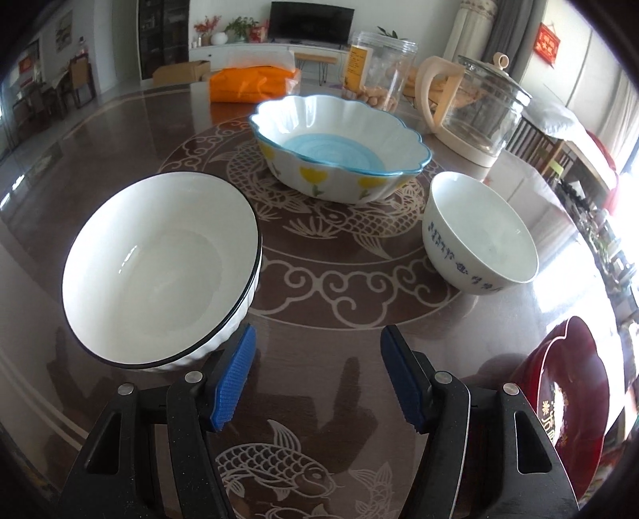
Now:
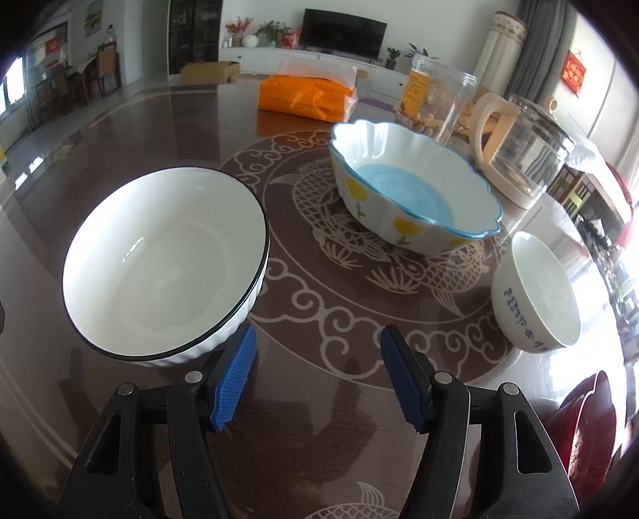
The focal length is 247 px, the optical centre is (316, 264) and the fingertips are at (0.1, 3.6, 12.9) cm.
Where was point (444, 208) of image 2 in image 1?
[376, 163]
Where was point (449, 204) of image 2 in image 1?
[382, 159]
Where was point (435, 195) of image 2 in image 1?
[369, 154]
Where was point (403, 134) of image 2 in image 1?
[334, 103]
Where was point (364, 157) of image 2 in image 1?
[295, 129]
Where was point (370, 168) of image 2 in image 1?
[303, 137]
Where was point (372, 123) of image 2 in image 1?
[302, 97]
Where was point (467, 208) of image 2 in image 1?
[398, 159]
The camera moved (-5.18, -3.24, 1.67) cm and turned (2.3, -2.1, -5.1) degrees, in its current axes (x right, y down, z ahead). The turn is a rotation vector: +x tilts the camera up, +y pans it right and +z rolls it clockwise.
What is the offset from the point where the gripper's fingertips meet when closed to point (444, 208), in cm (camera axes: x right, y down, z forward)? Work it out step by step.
In image 1: (376, 163)
Lens distortion: too large to triangulate
Depth by eye ≈ 23.1 cm
Right of the camera ≈ 13.6 cm
Down from the camera ≈ -5.9 cm
From the fingertips = (right, down, depth) − fingertips = (13.6, -5.9, 23.1) − (0.1, 3.6, 12.9) = (13.5, -9.5, 10.2) cm
Between the fingers? no
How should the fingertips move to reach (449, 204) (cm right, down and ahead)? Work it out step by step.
In image 1: (382, 159)
Lens distortion: too large to triangulate
Depth by eye ≈ 23.6 cm
Right of the camera ≈ 14.6 cm
Down from the camera ≈ -6.5 cm
From the fingertips = (right, down, depth) − fingertips = (14.6, -6.5, 23.6) − (0.1, 3.6, 12.9) = (14.5, -10.1, 10.7) cm
Between the fingers? no
